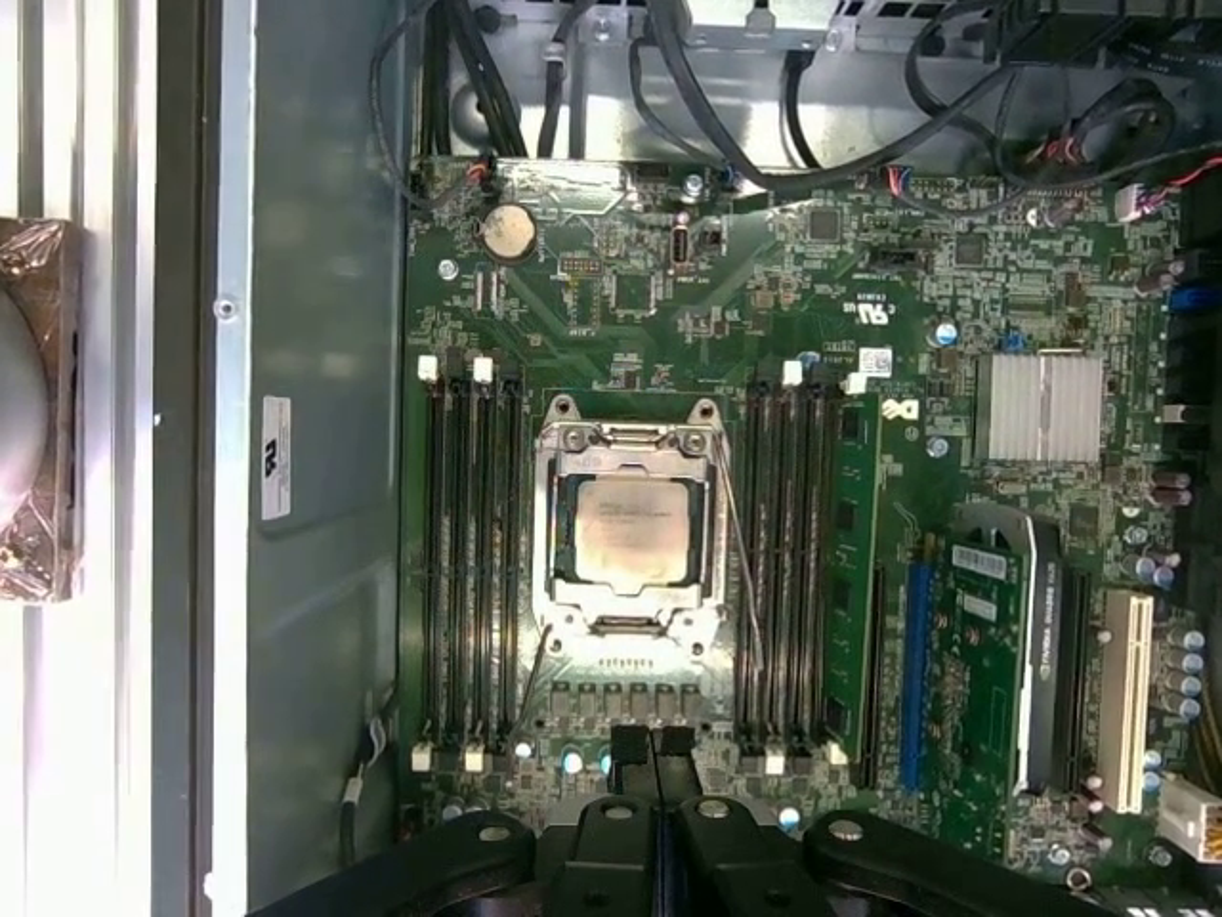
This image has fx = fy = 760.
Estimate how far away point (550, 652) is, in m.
0.300
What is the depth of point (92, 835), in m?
0.323
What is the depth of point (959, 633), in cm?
26.6
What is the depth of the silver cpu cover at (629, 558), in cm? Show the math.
Real span ≈ 8.3 cm
Edge pixels: (628, 635), (633, 423)
Span in the image = sqrt((633 - 628)^2 + (635 - 423)^2) = 212 px
Distance = focal length * real span / span in the image = 760 * 8.3 / 212 = 29.8 cm
